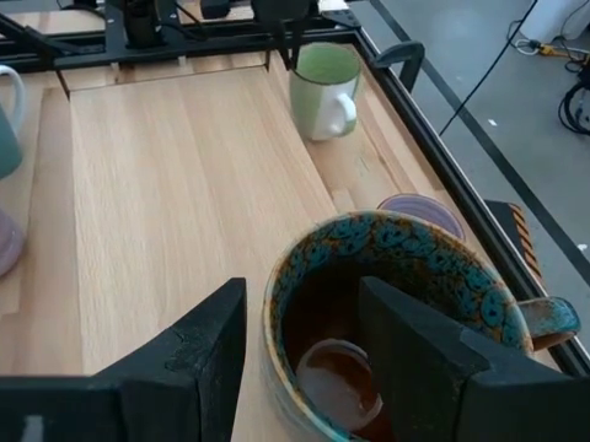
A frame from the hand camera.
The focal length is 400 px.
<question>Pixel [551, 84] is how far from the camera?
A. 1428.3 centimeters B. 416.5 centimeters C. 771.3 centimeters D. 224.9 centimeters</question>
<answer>D. 224.9 centimeters</answer>
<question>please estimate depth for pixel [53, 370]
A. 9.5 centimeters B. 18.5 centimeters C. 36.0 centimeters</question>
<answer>C. 36.0 centimeters</answer>
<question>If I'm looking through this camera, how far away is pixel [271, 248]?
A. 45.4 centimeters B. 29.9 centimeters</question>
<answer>B. 29.9 centimeters</answer>
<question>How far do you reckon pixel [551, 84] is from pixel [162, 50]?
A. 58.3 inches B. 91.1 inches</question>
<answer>B. 91.1 inches</answer>
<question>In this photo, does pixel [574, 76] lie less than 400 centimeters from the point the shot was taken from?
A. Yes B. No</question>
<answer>A. Yes</answer>
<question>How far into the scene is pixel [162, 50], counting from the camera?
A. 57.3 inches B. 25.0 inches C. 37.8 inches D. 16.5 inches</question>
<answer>B. 25.0 inches</answer>
